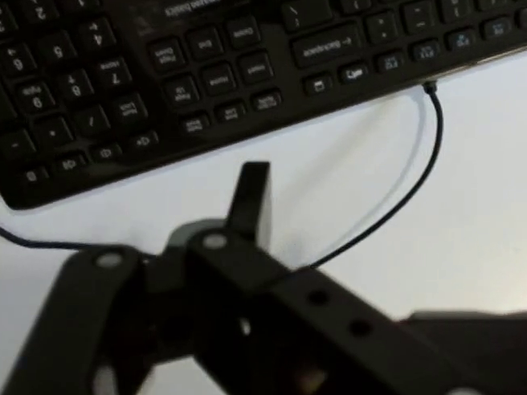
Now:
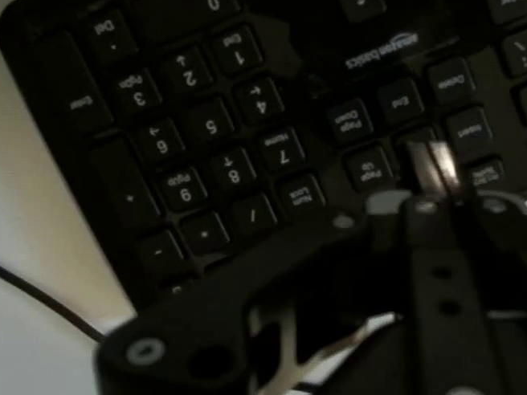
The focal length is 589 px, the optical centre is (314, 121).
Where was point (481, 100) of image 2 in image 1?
[266, 47]
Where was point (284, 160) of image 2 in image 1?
[116, 81]
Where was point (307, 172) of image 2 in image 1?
[133, 90]
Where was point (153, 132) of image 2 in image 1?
[10, 52]
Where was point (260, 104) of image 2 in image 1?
[97, 37]
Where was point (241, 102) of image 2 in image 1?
[82, 35]
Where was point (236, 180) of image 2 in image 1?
[78, 93]
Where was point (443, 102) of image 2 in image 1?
[238, 46]
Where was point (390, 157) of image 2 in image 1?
[198, 84]
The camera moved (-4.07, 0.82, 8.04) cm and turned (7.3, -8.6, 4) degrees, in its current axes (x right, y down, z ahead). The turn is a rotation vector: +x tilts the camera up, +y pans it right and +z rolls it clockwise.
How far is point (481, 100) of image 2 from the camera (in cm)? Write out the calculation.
Same point in image 1: (266, 47)
Lens distortion: small
With the camera's turn undone = (266, 47) rotated by (-7.3, 8.6, -4) degrees = (352, 123)
Shift in x = 352 - 481 = -129 px
Pixels from centre = 352 - 314 = 38 px
Depth = (focal length · move right - pixels from centre · move ahead) / shift = (589 · (-4.07) - 38 · 8.04) / (-129) = (-2397.23 - 305.52) / (-129) = -2702.75 / (-129) = 21.0 cm
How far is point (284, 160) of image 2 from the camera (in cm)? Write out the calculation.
Same point in image 1: (116, 81)
Lens distortion: small
With the camera's turn undone = (116, 81) rotated by (-7.3, 8.6, -4) degrees = (211, 167)
Shift in x = 211 - 284 = -73 px
Pixels from centre = 211 - 314 = -103 px
Depth = (focal length · move right - pixels from centre · move ahead) / shift = (589 · (-4.07) - (-103) · 8.04) / (-73) = (-2397.23 - (-828.12)) / (-73) = -1569.11 / (-73) = 21.5 cm
